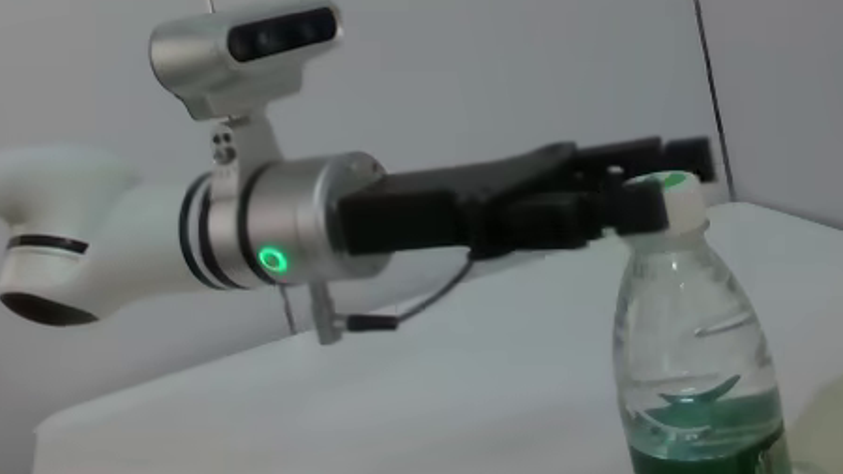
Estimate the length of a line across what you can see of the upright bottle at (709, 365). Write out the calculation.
True size ≈ 5.7 cm
Endpoints: (617, 381), (771, 356)
Apparent size = √((771 - 617)² + (381 - 356)²) = 156 px
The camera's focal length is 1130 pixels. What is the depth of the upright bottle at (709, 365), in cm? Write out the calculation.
Distance = focal length × true size / apparent size = 1130 × 5.7 / 156 = 41.3 cm
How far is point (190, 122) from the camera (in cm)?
87.7
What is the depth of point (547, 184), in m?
0.47
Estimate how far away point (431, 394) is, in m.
0.74
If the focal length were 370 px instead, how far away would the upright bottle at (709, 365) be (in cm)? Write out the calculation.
Distance = focal length × true size / apparent size = 370 × 5.7 / 156 = 13.5 cm
